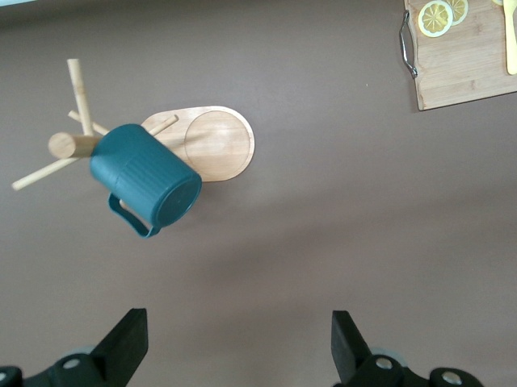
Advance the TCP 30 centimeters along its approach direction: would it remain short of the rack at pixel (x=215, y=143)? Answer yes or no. yes
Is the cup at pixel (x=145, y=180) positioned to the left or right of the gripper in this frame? left
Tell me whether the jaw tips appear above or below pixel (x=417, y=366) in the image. above
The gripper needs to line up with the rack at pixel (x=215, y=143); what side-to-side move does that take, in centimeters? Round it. left by 7 centimeters
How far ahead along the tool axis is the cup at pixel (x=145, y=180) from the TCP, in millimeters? around 160 millimeters
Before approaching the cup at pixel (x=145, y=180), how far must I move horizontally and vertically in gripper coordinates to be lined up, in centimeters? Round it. left by 11 centimeters / up by 7 centimeters
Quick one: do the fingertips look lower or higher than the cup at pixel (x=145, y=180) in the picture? lower
